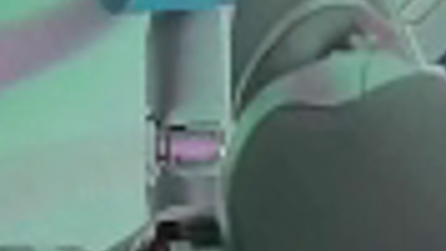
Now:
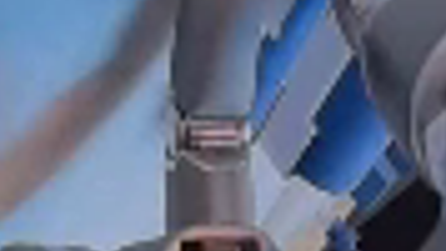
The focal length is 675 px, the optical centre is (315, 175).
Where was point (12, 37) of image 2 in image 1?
out of view
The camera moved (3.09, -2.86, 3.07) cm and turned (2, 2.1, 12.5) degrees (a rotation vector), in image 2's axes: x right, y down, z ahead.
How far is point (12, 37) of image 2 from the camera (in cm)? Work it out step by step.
In image 1: out of view, so can't triangulate
Depth by eye ≈ 9.5 cm
